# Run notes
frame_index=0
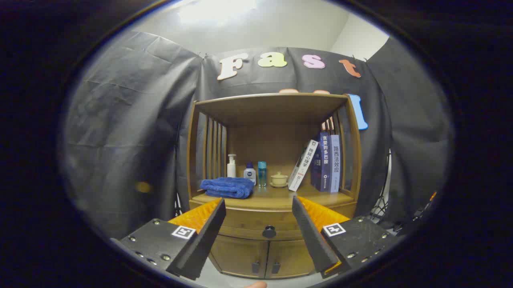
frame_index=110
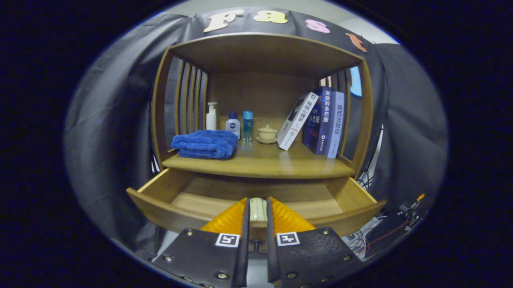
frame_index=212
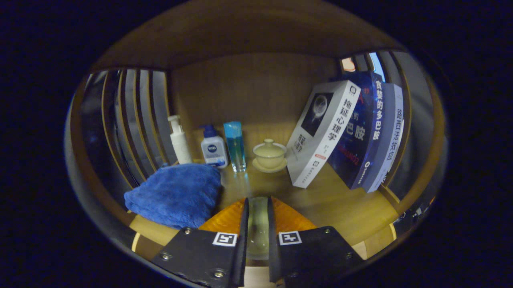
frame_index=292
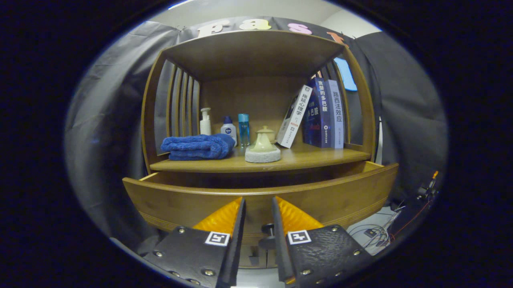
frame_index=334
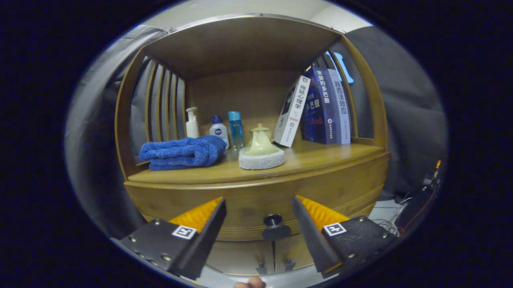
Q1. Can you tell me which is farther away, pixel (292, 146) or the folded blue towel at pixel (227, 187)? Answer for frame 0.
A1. Pixel (292, 146) is the more distant one.

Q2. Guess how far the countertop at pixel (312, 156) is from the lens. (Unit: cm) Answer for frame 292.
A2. It's roughly 28.0 centimetres from the lens.

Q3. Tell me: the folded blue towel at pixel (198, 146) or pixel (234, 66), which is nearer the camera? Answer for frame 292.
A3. That would be the folded blue towel at pixel (198, 146).

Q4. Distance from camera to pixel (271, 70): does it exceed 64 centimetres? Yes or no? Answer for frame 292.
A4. no

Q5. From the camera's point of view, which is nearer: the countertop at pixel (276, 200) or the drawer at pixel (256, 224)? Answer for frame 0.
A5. The nearer one is the drawer.

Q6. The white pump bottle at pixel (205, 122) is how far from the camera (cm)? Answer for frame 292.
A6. Roughly 48.8 centimetres.

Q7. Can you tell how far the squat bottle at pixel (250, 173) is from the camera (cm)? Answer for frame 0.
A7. Somewhere near 65.2 centimetres.

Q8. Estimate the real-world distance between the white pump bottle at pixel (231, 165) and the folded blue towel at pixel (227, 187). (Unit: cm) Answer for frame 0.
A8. Looks like 24.1 centimetres.

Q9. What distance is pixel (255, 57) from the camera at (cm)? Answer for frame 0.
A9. About 86.9 centimetres.

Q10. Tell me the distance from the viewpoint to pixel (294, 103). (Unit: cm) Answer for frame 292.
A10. Depth: 44.0 centimetres.

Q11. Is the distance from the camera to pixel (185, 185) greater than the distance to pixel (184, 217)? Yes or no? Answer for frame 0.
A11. yes

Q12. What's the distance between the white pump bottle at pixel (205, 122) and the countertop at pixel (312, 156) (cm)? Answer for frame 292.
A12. Around 42.2 centimetres.

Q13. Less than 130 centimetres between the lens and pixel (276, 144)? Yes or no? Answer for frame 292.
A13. yes

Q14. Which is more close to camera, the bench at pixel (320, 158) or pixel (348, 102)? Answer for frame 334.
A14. The nearer one is the bench at pixel (320, 158).

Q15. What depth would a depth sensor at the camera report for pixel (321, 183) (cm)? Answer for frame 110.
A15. Estimated at 43.1 centimetres.

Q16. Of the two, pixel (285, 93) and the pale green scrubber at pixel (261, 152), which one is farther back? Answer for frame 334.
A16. That would be pixel (285, 93).

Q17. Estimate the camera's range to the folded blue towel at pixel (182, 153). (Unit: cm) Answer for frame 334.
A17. That's 20.7 centimetres.

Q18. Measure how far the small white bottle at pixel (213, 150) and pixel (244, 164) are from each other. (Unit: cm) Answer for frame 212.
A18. Around 9.3 centimetres, point to point.

